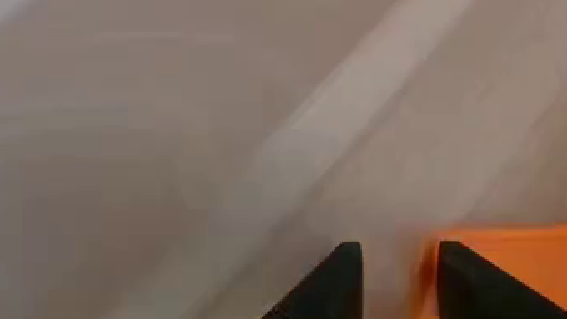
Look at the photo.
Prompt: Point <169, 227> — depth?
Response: The camera is 9.9 cm from point <169, 227>.

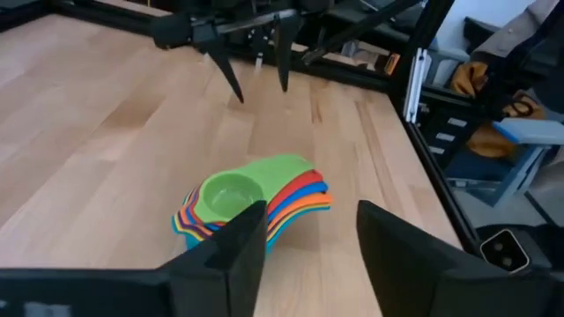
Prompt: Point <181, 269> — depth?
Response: The camera is 5.7 cm from point <181, 269>.

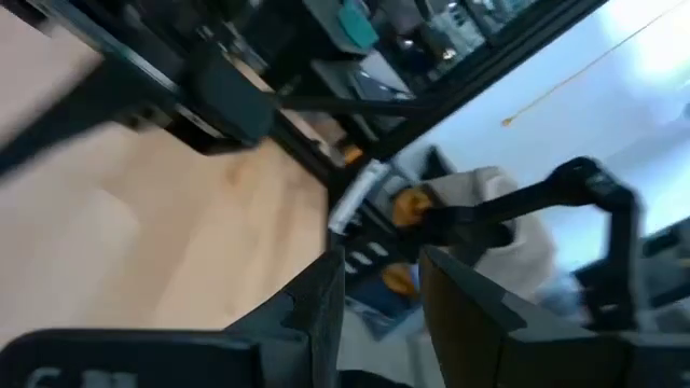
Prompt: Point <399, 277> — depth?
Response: The camera is 123.4 cm from point <399, 277>.

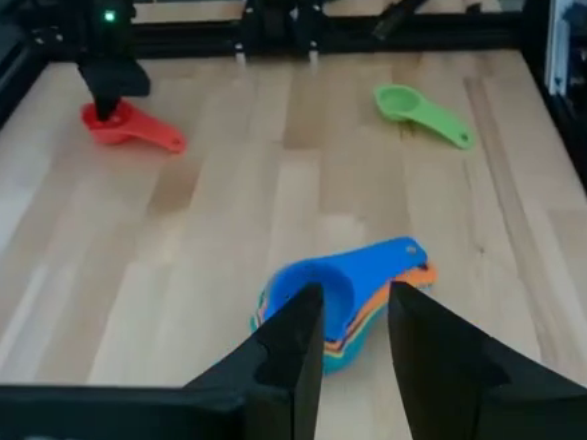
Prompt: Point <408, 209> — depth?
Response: The camera is 44.9 cm from point <408, 209>.

